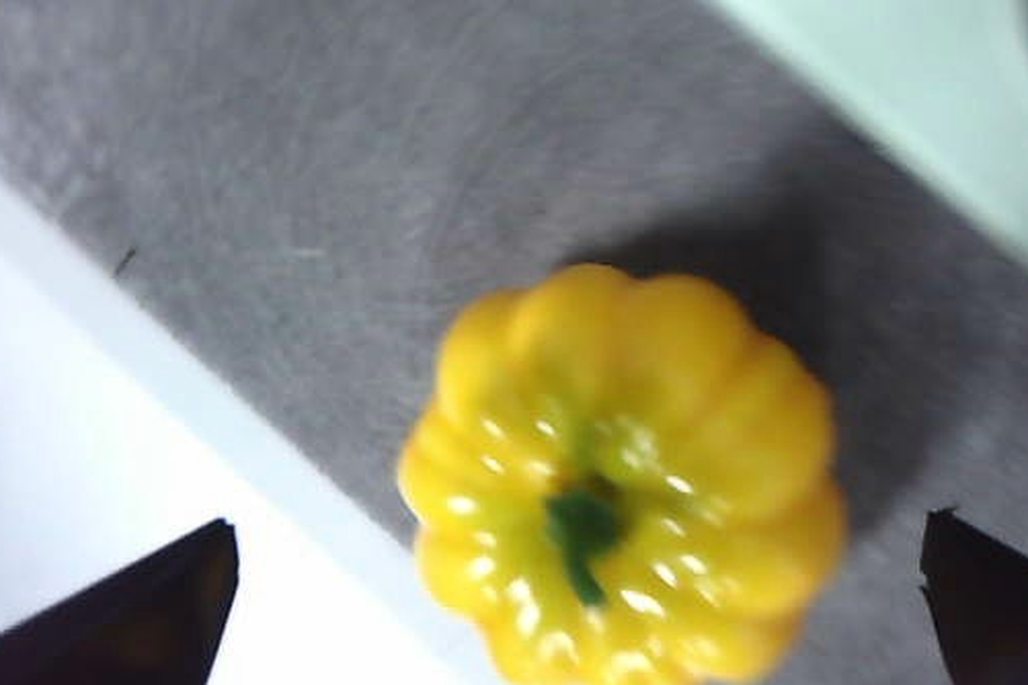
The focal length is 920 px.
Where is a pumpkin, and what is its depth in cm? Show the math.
Location: (622, 482)
Opposite edges: (417, 537), (833, 436)
Size in the image = sqrt((833 - 417)^2 + (537 - 436)^2) = 428 px
Real size ≈ 7.7 cm
Depth = focal length * real size / size in the image = 920 * 7.7 / 428 = 16.6 cm
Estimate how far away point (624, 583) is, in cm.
15.3
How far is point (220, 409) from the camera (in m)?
0.229
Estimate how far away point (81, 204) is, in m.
0.227
